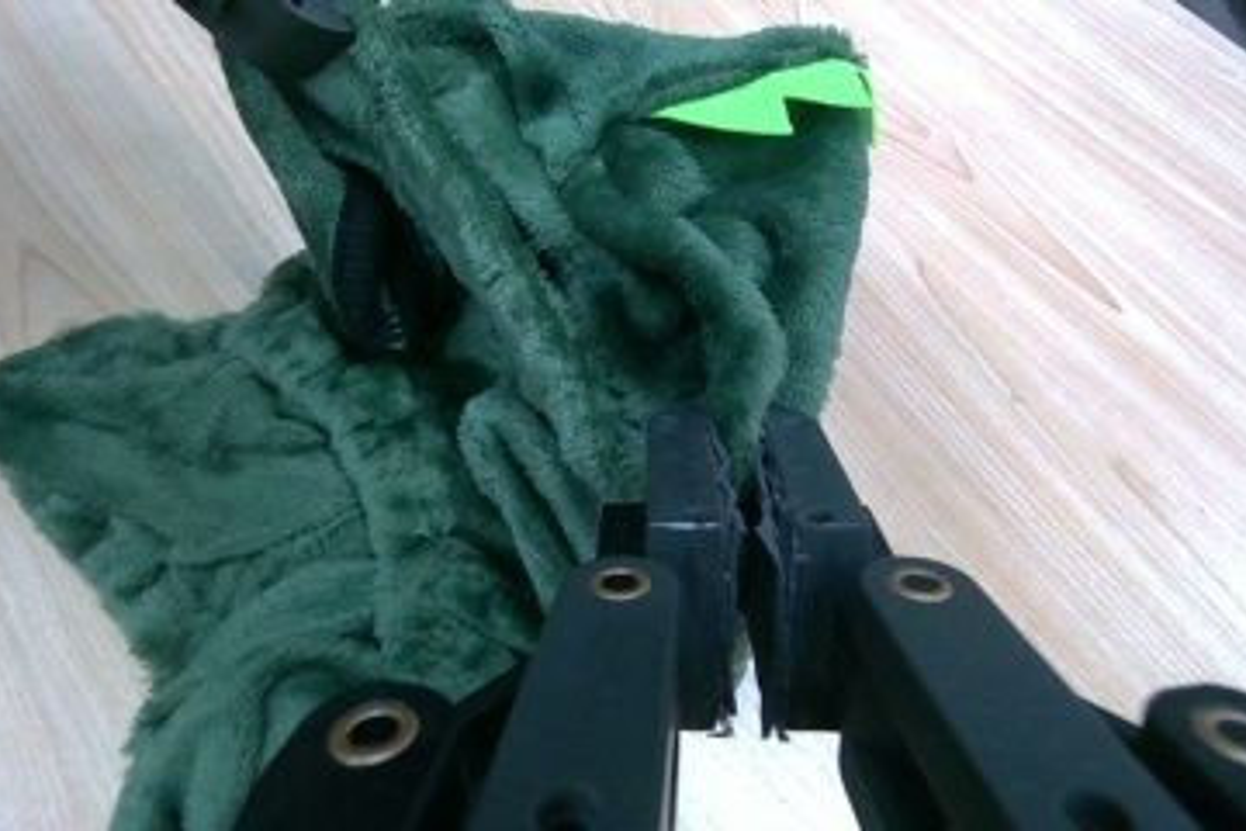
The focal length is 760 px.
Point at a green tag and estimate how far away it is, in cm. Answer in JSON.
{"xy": [828, 81], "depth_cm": 14.2}
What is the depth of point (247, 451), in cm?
17.4
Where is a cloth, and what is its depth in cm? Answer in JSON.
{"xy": [316, 503], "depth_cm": 17.3}
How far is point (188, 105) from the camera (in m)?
0.25
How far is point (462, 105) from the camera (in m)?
0.15
